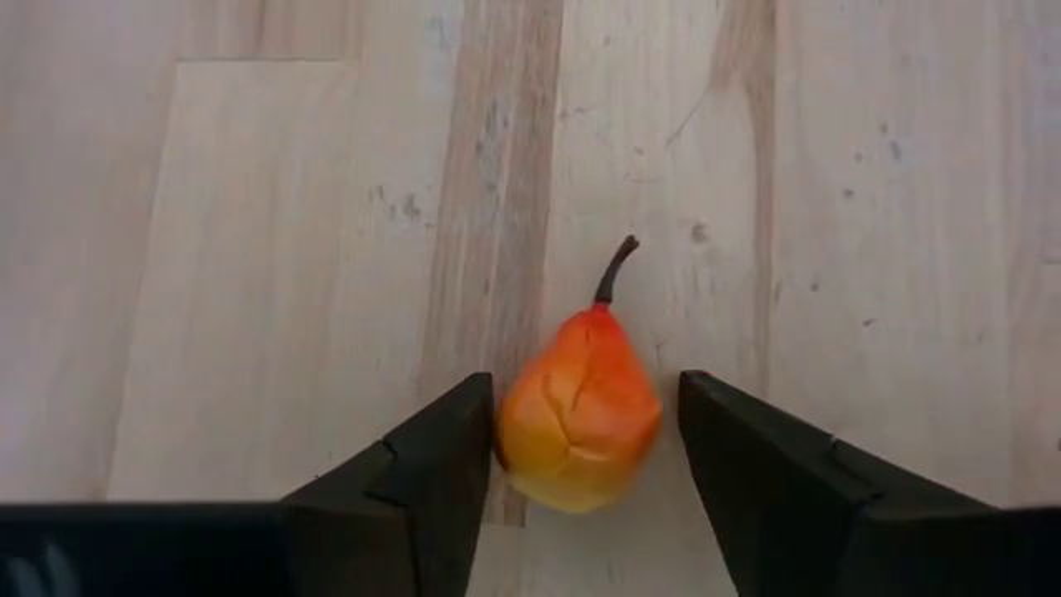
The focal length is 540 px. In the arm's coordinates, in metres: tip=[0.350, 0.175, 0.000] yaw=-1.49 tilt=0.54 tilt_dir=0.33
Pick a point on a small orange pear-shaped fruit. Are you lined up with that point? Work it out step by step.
Small orange pear-shaped fruit: pixel (577, 413)
Spot straight below the gripper: (584, 391)
Error right in the image ≈ 0.000 m
Error up in the image ≈ -0.004 m
Image right, in the arm's axes = (cos(yaw), sin(yaw)) = (cos(-1.49), sin(-1.49)) = (0.081, -0.997)
Image up, in the arm's axes = (-sin(yaw), cos(yaw)) = (0.997, 0.081)
Move = error right × image right + error up × image up = 0.000 × (0.081, -0.997) + (-0.004) × (0.997, 0.081) = (-0.004, 0.000) m
Target = tip + move = (0.350, 0.175) + (-0.004, 0.000) = (0.346, 0.175) m
Length of the move = √((-0.004)² + 0.000²) = 0.004 m
Lined up (within 0.02 m)? 0.004 < 0.02, so yes
